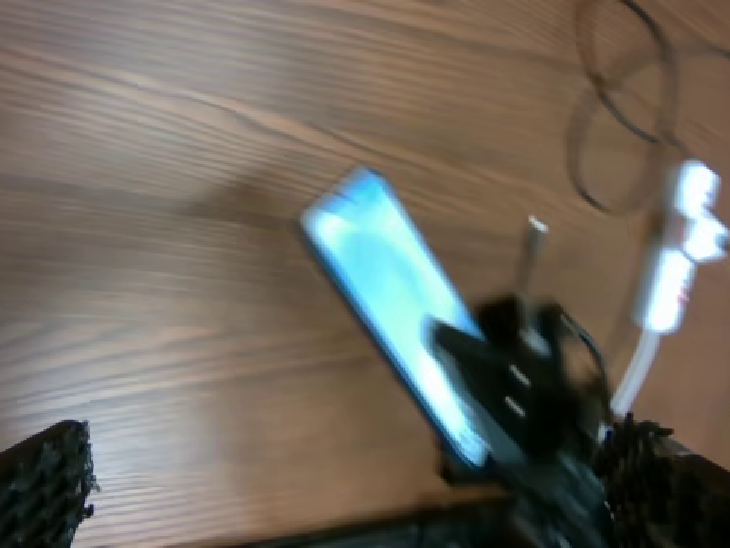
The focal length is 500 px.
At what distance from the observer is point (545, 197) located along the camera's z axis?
517 millimetres

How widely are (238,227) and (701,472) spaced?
0.326 meters

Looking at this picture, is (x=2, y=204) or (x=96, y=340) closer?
(x=2, y=204)

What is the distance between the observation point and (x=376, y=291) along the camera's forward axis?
0.245 metres

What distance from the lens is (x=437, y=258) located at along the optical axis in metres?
0.464

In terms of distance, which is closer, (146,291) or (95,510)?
(95,510)

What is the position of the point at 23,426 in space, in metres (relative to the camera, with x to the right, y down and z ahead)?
(-0.229, 0.103, 0.316)

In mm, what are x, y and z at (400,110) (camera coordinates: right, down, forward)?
(28, -132, 402)

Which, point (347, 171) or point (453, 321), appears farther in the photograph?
point (347, 171)

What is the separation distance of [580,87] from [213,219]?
1.264ft

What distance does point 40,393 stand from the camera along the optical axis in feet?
1.035

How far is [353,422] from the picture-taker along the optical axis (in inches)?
18.31

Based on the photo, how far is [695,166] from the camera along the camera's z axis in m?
0.603

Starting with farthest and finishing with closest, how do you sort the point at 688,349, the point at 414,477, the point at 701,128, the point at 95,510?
the point at 688,349 → the point at 701,128 → the point at 414,477 → the point at 95,510

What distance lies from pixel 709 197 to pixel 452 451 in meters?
0.608

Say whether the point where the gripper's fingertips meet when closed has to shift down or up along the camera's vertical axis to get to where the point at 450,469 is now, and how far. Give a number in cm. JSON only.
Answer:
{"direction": "down", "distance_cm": 8.8}

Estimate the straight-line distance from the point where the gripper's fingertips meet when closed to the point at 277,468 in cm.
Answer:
37.2

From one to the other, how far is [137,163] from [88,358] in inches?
5.39

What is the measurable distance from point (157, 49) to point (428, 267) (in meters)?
0.215

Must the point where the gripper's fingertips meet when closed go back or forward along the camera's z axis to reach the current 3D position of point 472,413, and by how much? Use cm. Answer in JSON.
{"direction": "forward", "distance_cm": 17.2}

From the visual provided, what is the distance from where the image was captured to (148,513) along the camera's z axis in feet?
1.247

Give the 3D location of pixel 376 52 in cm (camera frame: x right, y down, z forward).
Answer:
(0.8, -16.9, 37.7)

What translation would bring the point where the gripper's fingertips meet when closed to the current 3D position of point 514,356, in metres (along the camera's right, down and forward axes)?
(0.093, 0.014, 0.197)

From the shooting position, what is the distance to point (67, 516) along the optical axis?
0.071 m

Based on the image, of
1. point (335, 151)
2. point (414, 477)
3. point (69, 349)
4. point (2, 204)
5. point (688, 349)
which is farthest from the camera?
point (688, 349)

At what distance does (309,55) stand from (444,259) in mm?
218

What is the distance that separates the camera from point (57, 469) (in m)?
0.073
